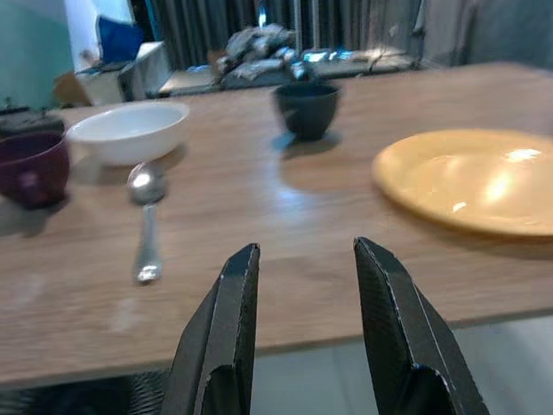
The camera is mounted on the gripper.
How far does the spoon @ <148, 220> lie from the point of view of this shot? Tell me briefly.
Answer: About 348 millimetres from the camera.
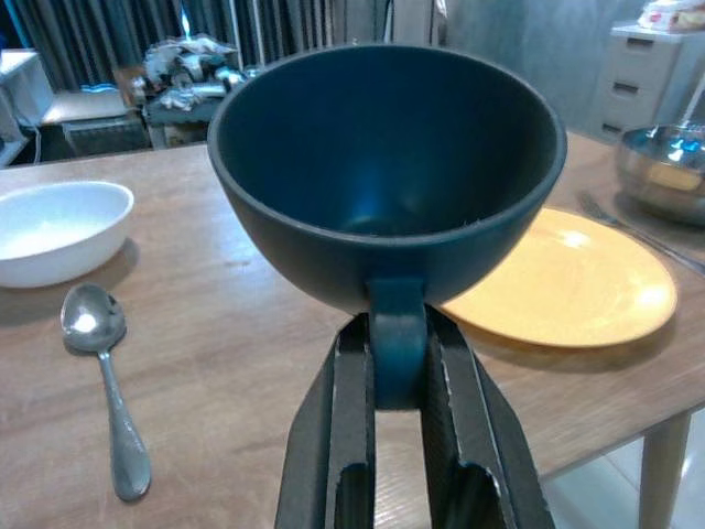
How far does the spoon @ <128, 459> lie from the point of view of this shot? Tell me briefly.
Answer: About 235 millimetres from the camera.
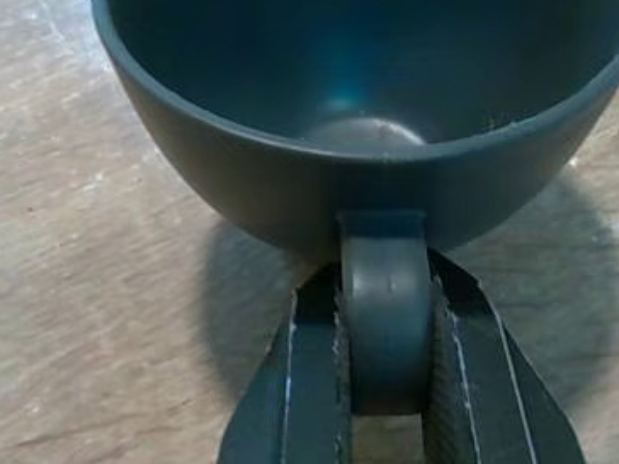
How far does the dark cup @ <369, 39> lie from the point of view of this shot? Tell me briefly.
Answer: About 163 millimetres from the camera.
